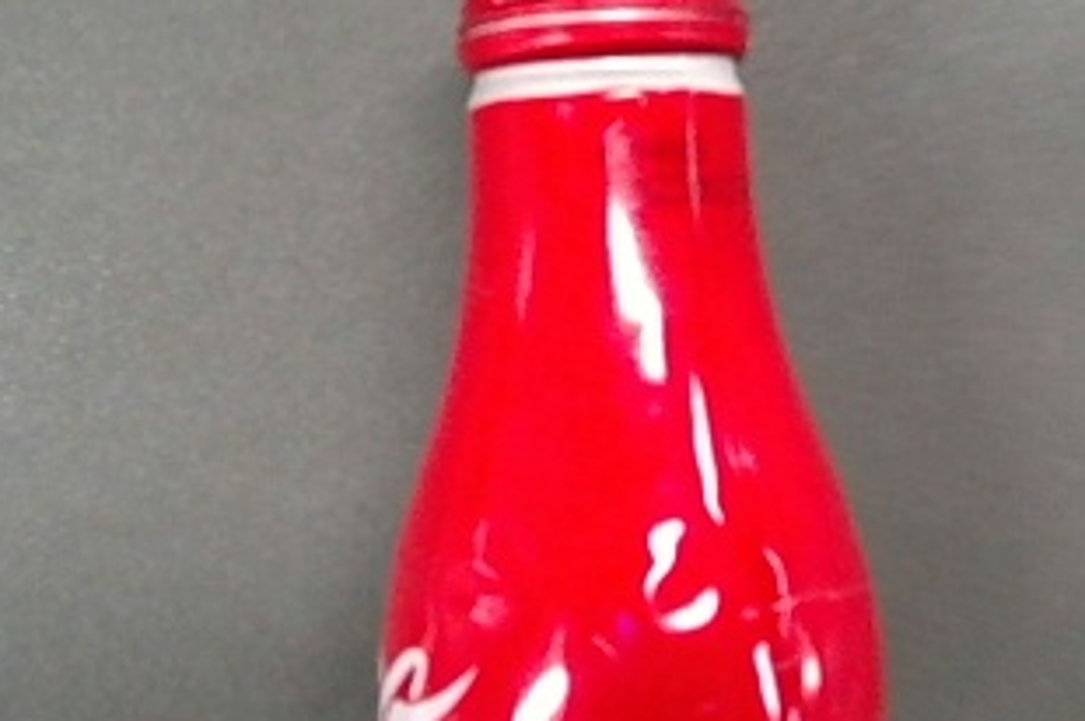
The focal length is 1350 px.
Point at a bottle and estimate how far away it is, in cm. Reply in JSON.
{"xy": [628, 677], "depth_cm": 11.0}
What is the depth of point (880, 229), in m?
0.17
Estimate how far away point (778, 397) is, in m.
0.12
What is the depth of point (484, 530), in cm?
11.5
